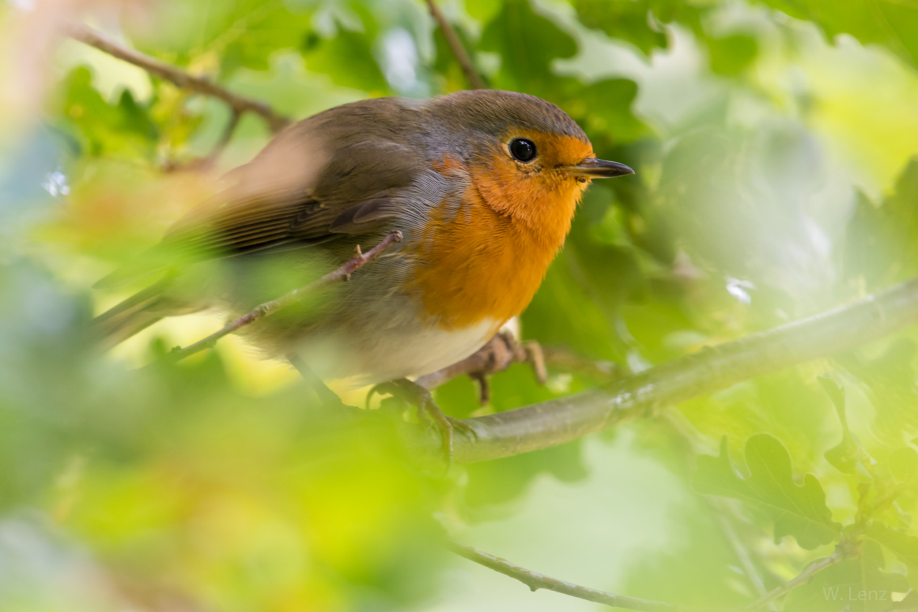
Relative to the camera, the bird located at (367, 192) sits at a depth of 25cm.
